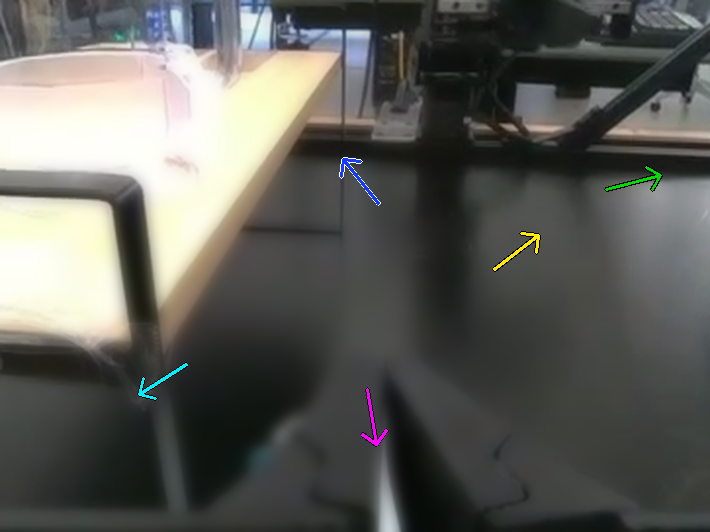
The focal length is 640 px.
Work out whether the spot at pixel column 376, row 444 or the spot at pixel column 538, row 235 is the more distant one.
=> The spot at pixel column 538, row 235.
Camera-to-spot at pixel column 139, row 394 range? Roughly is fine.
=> About 131 mm.
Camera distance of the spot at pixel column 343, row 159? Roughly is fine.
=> About 705 mm.
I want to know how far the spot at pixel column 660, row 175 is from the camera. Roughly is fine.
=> About 680 mm.
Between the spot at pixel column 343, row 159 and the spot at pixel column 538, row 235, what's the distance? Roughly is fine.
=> About 253 mm.
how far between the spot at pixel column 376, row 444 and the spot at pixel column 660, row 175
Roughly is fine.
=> About 695 mm.
